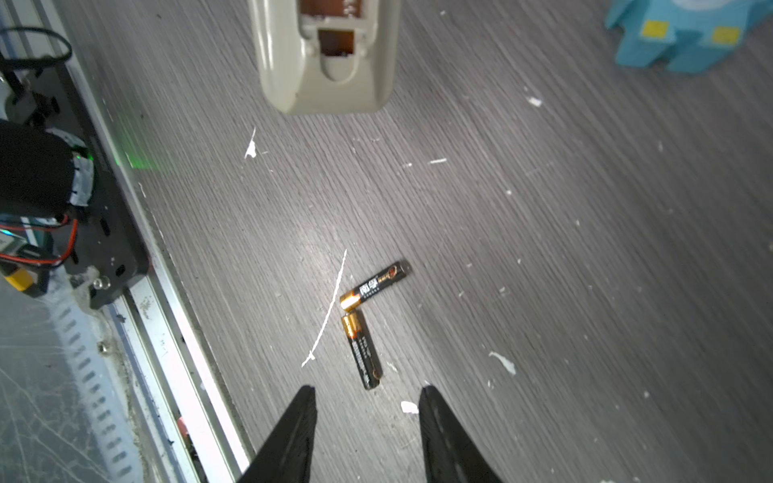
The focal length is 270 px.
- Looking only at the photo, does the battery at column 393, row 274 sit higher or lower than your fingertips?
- higher
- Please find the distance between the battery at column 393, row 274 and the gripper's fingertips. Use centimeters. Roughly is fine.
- roughly 7 cm
